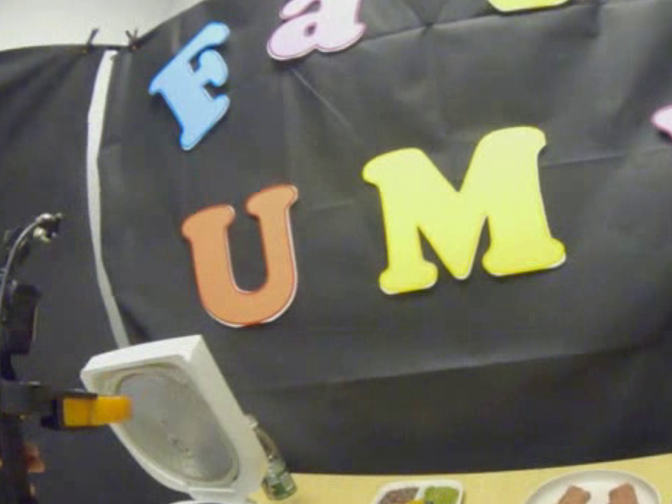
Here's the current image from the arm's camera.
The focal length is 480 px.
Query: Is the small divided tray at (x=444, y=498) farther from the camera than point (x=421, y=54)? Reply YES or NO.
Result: NO
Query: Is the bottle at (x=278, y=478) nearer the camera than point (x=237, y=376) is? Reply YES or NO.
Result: YES
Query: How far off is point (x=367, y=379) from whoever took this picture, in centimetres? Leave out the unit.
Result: 90.9
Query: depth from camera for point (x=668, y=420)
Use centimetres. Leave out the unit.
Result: 63.9
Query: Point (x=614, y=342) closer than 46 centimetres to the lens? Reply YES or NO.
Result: NO
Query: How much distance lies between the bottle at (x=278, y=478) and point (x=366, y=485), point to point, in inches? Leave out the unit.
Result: 7.4
